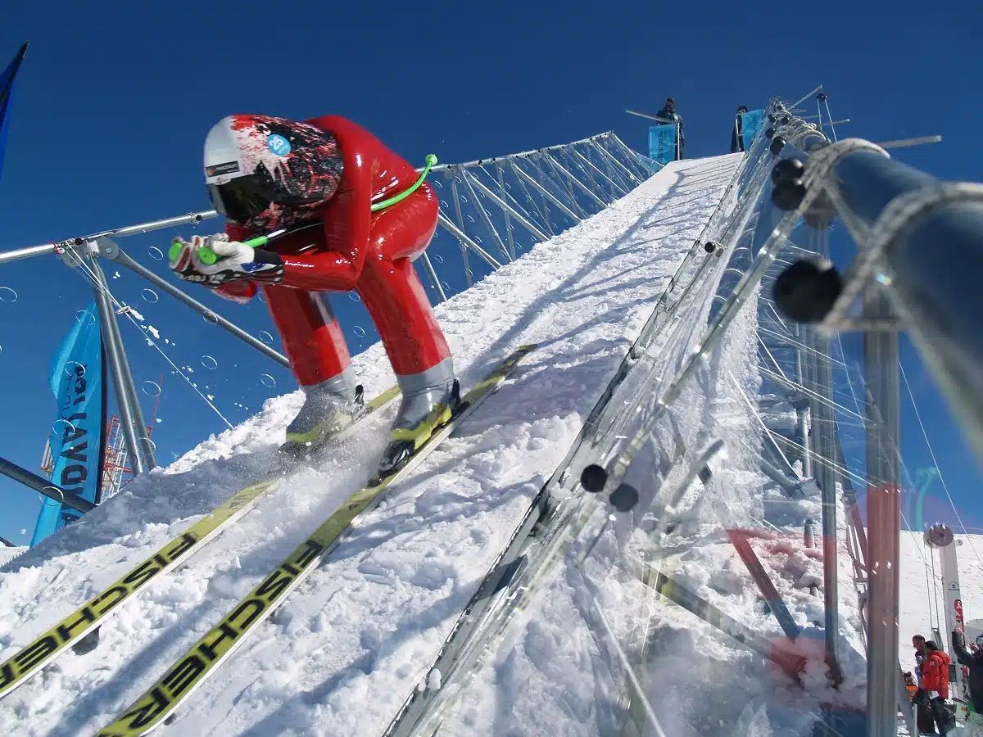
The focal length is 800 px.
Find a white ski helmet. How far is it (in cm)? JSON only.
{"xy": [270, 170], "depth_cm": 191.3}
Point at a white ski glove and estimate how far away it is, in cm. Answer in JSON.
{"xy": [226, 261], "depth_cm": 172.7}
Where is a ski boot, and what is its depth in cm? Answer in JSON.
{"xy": [421, 413], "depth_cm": 217.8}
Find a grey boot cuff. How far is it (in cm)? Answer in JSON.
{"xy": [428, 377], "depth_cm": 220.4}
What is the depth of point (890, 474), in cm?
103.7
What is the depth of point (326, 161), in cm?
199.1
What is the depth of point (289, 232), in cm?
207.5
